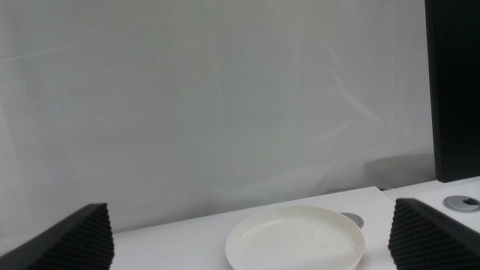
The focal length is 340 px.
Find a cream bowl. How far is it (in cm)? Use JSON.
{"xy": [295, 241], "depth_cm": 48.8}
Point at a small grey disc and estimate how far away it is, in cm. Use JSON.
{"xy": [461, 202], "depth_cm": 55.9}
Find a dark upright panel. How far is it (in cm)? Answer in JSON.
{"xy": [454, 89], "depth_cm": 41.4}
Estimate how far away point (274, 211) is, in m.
0.555
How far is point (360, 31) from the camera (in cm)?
61.1
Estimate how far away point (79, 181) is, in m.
0.575
